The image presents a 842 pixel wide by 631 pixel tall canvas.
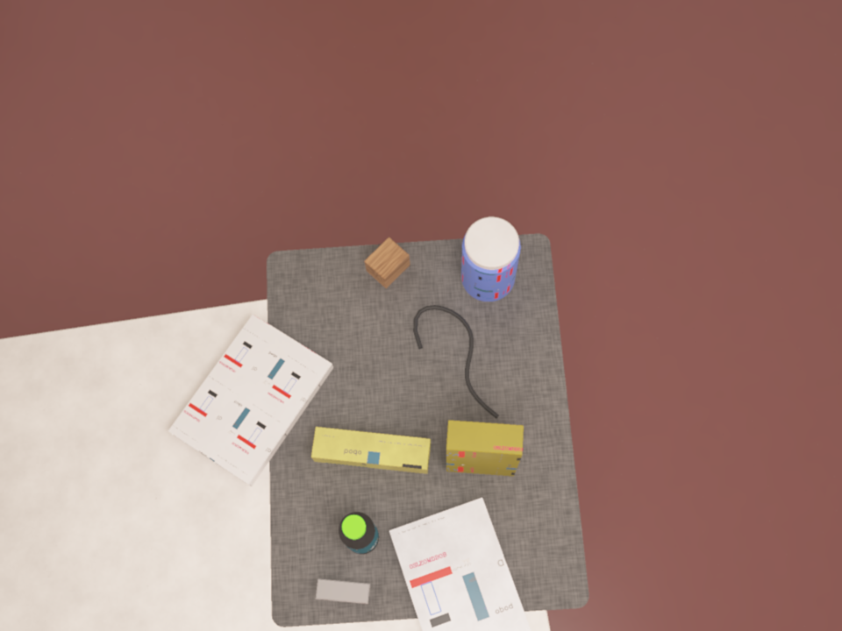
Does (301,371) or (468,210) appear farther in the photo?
(468,210)

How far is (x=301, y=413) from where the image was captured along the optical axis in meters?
1.48

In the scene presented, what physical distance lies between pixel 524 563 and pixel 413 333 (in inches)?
14.88

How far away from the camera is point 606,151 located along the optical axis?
2570 mm

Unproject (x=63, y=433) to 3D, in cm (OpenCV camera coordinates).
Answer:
(-53.4, 17.6, 148.2)

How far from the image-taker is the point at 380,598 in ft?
4.58

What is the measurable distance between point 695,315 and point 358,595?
1348 mm

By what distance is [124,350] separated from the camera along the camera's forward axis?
4.989ft

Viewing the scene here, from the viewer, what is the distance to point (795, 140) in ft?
8.42

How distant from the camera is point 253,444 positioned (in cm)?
144.6

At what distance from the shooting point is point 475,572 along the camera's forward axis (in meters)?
1.39

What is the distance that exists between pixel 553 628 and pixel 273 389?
107.1 centimetres

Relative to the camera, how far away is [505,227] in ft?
4.62

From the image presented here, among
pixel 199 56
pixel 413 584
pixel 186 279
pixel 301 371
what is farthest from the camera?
pixel 199 56

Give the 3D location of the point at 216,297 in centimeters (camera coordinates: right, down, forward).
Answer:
(-51.0, -4.5, 247.3)

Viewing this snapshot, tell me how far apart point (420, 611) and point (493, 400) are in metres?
0.32

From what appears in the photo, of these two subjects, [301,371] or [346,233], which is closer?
[301,371]
